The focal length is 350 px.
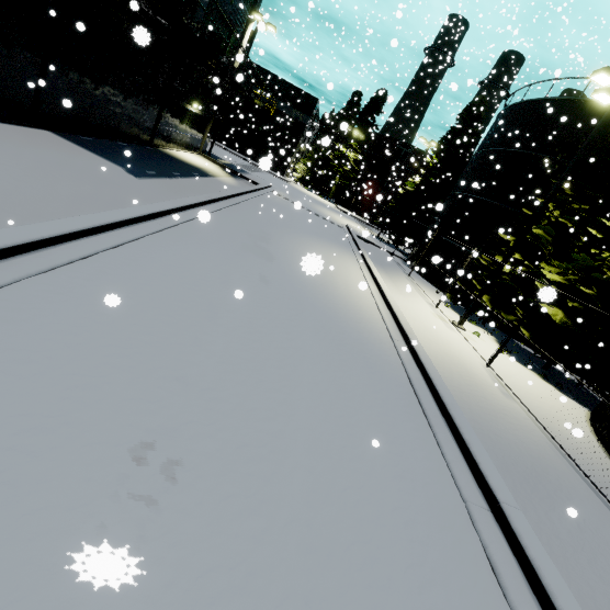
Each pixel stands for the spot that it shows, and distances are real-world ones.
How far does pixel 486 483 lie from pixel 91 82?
54.1ft

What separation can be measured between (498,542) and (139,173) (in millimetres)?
13734

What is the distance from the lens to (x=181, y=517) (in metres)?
2.96

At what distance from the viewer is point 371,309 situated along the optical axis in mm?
11180

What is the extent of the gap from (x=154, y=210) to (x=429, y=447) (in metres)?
7.97

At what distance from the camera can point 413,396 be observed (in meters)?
7.06

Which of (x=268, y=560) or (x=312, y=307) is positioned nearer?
(x=268, y=560)

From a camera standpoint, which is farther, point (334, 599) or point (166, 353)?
point (166, 353)

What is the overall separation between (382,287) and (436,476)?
359 inches

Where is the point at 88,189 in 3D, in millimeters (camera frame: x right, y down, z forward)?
(-5608, -3017, 9075)

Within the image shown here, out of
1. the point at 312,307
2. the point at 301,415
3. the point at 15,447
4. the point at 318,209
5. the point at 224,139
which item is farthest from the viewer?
the point at 224,139

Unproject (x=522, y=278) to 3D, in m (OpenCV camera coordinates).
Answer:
(10.25, -1.29, 16.33)

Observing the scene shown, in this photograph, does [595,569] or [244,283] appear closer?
[595,569]

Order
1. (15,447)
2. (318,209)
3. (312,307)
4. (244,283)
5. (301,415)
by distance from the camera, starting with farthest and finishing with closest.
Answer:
(318,209), (312,307), (244,283), (301,415), (15,447)

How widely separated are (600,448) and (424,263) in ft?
53.8

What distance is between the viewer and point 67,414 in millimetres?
3277

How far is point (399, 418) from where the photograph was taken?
6.04 m

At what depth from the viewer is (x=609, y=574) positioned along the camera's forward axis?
16.2 ft

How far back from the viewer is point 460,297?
64.6 ft

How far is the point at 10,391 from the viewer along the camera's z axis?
3.22m

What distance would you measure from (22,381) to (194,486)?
1.90 metres

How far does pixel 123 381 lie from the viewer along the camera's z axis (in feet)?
12.8

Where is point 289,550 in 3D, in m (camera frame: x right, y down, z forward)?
(-0.14, 2.14, 3.15)
